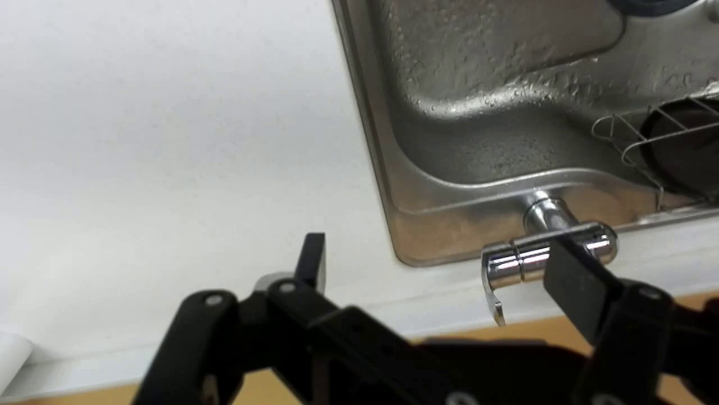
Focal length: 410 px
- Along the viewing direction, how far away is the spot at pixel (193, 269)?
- 0.517 metres
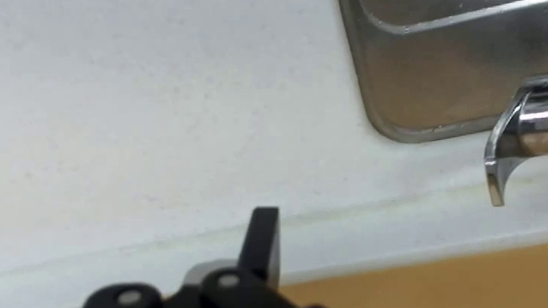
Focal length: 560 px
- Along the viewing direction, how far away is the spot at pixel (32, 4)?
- 0.352 metres
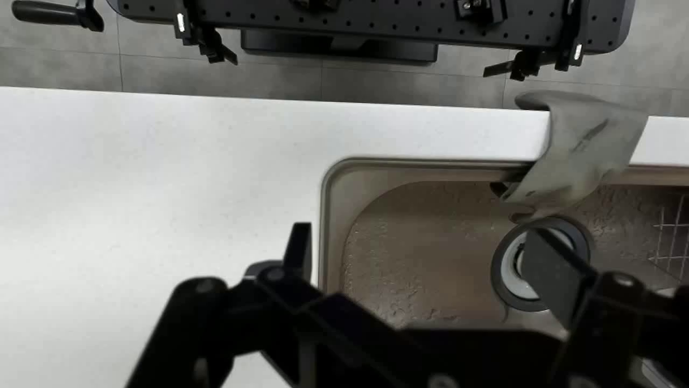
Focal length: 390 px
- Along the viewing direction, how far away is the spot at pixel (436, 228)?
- 0.663 metres
